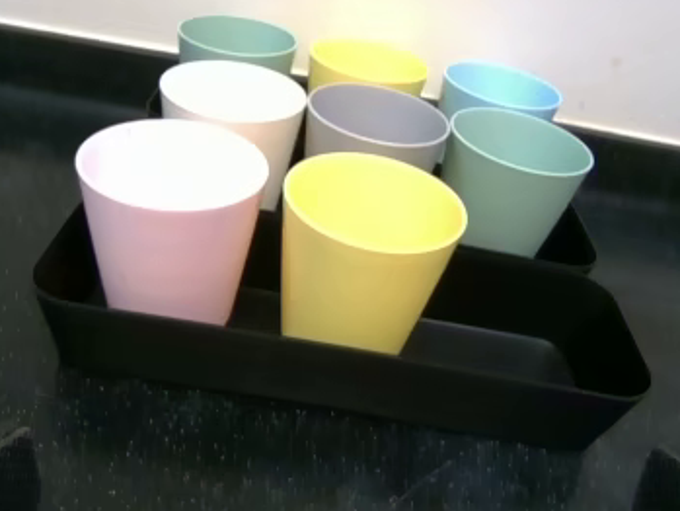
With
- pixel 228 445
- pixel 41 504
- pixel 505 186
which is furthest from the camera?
pixel 505 186

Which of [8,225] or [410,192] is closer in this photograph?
[410,192]

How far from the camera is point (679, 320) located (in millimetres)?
382

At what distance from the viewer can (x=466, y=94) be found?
0.401 metres

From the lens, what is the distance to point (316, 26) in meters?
0.460

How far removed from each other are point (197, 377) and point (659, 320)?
27.3cm

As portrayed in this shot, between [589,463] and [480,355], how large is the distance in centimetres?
7.1

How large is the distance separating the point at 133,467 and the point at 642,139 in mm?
432

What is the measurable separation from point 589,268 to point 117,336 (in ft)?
0.777

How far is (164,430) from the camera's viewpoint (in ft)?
0.823

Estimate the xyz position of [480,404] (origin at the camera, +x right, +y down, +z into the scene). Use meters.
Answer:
(0.058, 0.062, 0.263)

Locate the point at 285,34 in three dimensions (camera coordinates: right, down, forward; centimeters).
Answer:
(-3.7, -14.6, 42.2)

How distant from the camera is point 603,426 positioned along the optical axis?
0.877 feet

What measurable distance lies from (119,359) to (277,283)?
3.82 inches

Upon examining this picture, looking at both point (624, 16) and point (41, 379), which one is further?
point (624, 16)

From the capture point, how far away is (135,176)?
0.265 meters

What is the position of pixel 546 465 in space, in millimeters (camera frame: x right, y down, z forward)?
(89, 90, 274)

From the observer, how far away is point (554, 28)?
0.457 metres

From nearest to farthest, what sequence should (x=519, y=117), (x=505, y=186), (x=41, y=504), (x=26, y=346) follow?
(x=41, y=504), (x=26, y=346), (x=505, y=186), (x=519, y=117)

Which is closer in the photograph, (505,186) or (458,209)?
(458,209)

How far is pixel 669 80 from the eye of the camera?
475 millimetres

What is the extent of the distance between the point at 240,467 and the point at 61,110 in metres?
0.334

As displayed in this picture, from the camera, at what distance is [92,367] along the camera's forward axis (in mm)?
265
